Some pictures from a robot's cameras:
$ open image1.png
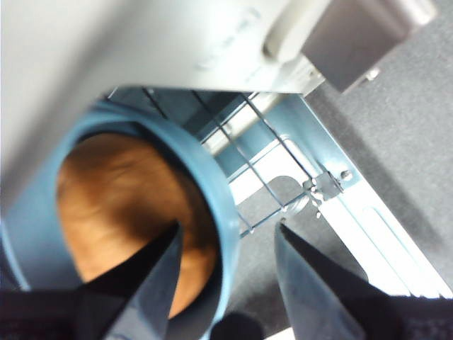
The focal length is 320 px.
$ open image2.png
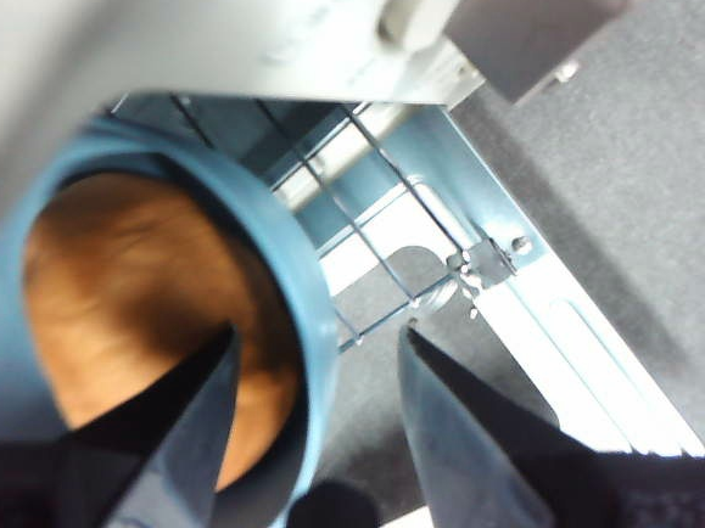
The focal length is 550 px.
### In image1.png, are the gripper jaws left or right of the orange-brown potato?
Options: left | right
right

